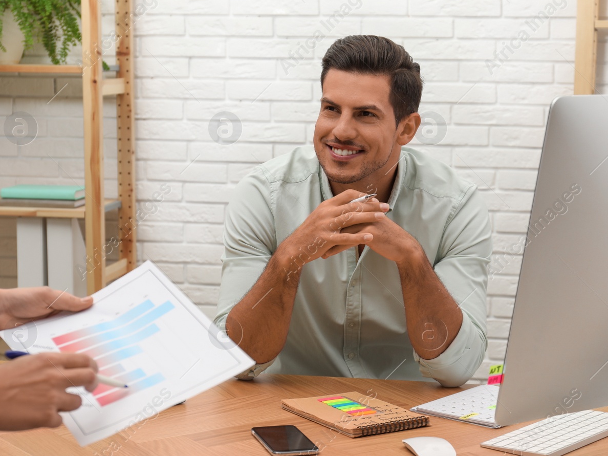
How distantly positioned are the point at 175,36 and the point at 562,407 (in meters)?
2.05

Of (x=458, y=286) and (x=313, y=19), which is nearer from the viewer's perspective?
(x=458, y=286)

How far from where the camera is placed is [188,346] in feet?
2.89

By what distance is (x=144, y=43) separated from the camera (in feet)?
8.43

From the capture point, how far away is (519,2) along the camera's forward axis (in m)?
2.36

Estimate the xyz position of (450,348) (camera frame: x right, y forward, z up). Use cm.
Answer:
(28, 136, -23)

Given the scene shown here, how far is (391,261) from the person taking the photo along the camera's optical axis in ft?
5.32

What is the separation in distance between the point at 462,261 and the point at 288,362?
1.53ft

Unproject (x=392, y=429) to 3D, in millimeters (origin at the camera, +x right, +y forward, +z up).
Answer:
(136, 1091, -310)

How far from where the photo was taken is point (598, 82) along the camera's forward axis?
2368 millimetres

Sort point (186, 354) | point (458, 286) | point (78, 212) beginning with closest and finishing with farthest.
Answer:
point (186, 354) → point (458, 286) → point (78, 212)

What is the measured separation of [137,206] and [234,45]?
690 millimetres

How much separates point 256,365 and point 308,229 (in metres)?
0.29

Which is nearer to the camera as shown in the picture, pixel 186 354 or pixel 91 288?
pixel 186 354

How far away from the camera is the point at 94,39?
2.30 metres

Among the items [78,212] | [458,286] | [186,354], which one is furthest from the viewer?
[78,212]

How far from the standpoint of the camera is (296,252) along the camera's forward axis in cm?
143

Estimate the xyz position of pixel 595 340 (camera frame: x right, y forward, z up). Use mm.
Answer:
(361, 867, -139)

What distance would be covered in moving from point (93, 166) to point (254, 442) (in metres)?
1.53

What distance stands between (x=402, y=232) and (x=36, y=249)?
1473 millimetres

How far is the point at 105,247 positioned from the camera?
2531 mm

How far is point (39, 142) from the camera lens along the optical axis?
8.61ft
